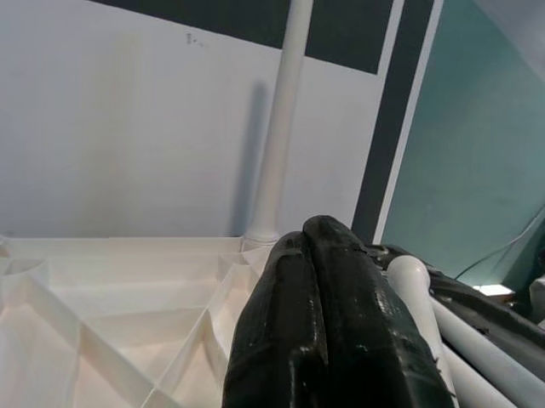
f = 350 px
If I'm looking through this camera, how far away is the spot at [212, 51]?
47.9 cm
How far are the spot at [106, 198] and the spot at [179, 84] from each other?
19.5 cm
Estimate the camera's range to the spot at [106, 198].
49.3 cm
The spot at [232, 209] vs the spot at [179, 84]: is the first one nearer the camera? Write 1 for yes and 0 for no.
0
